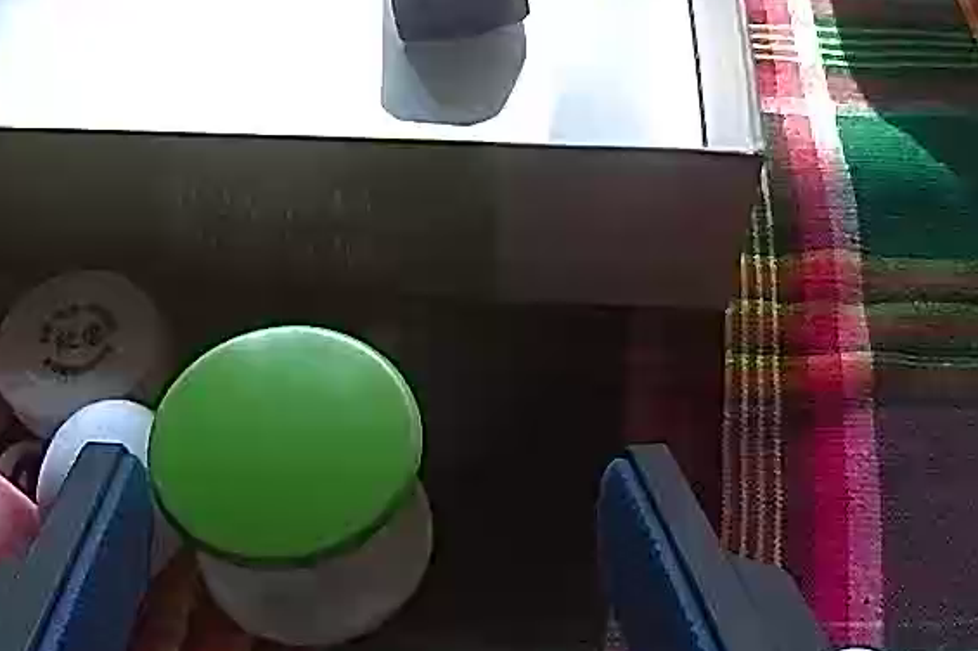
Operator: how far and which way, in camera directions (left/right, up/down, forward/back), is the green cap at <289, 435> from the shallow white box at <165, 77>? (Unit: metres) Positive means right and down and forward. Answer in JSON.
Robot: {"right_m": 0.03, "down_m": 0.05, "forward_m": -0.09}
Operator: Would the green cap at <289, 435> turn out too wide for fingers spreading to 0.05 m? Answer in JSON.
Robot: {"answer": false}
